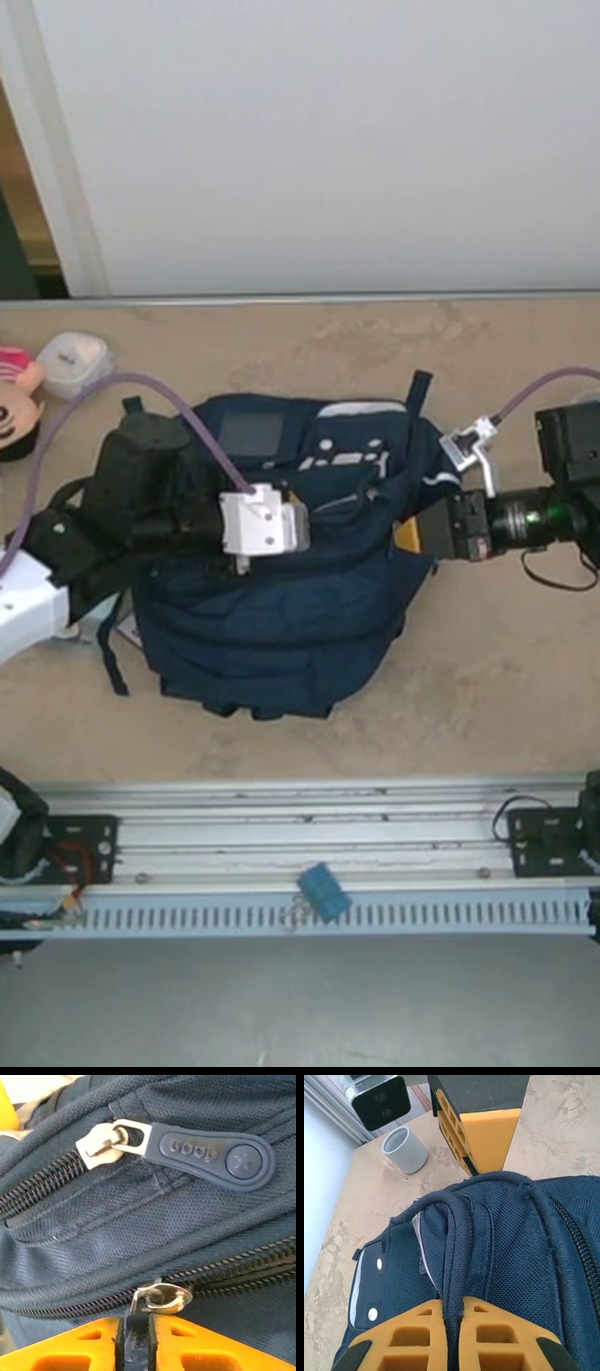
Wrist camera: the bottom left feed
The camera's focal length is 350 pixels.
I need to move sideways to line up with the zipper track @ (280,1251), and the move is 4cm right.
